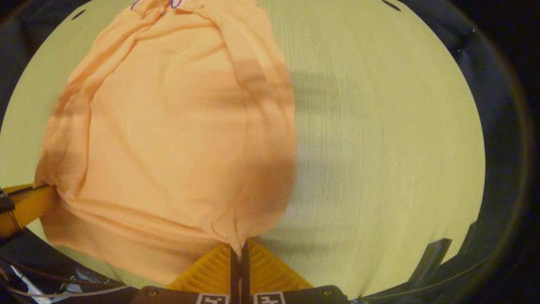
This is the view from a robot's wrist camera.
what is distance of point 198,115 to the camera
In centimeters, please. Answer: That's 14.6 centimeters.
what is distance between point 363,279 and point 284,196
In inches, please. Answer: Around 5.4 inches, point to point.
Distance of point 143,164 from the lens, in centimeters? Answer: That's 13.5 centimeters.
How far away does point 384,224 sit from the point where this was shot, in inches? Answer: I'd estimate 5.9 inches.
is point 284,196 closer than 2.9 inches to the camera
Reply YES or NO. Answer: NO
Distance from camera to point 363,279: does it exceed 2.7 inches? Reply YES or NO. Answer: YES
